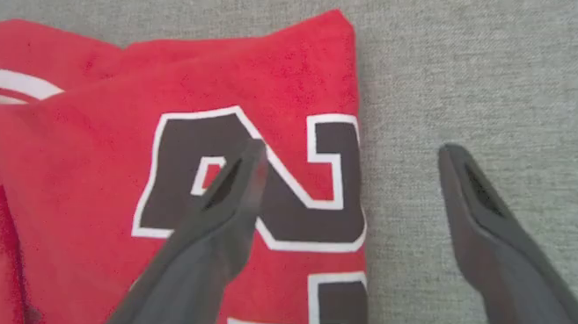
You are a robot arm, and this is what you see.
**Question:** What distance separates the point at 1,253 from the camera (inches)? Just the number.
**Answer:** 7.1

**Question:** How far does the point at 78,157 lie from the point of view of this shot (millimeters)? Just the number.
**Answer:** 171

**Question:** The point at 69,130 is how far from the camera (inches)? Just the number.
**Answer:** 6.9

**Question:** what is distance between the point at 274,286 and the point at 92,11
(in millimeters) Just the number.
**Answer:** 168

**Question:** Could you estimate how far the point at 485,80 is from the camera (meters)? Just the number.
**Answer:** 0.136

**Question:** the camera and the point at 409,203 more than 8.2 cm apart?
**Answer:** Yes

